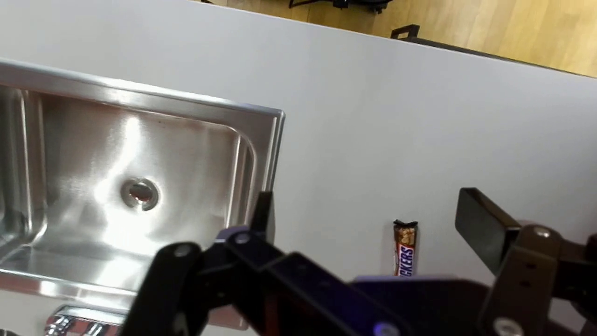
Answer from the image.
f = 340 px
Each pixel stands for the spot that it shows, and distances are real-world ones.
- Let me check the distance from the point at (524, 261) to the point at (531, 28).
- I'd say 155.9 centimeters.
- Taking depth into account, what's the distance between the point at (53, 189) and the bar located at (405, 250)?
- approx 60.9 centimeters
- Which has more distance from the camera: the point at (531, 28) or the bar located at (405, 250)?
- The point at (531, 28) is the more distant one.
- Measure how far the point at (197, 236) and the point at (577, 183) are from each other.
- Best guess: 60.3 centimeters.
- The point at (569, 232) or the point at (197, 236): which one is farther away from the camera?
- The point at (197, 236) is the farther one.
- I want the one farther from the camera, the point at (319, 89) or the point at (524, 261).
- The point at (319, 89) lies farther out.
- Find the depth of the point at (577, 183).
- It's 46.8 centimeters away.
